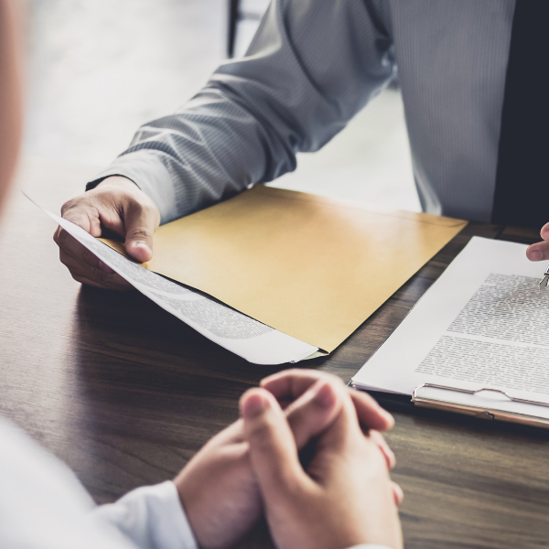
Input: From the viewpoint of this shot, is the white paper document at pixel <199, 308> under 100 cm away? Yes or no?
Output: yes
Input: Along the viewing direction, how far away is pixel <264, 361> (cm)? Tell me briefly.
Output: It's about 67.3 cm away.
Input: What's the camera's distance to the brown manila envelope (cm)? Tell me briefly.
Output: About 83.0 cm from the camera.
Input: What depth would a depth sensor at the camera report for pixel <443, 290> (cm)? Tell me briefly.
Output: 78.3 cm.
